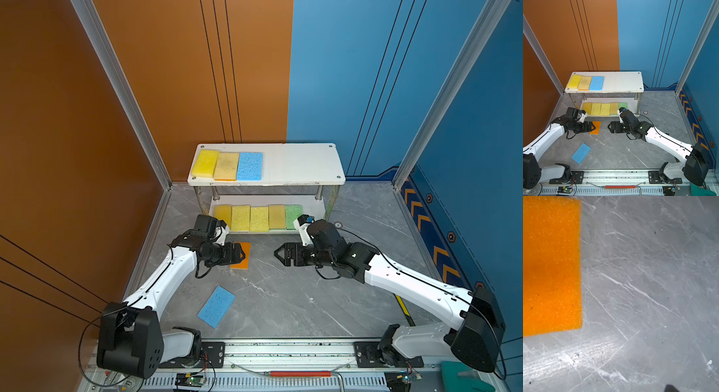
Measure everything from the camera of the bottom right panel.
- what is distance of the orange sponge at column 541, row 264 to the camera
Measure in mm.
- approximately 152 mm
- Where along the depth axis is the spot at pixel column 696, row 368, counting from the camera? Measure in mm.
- approximately 333 mm
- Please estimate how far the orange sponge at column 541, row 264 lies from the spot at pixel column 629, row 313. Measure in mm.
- approximately 126 mm
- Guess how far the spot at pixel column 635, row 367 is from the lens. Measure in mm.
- approximately 256 mm
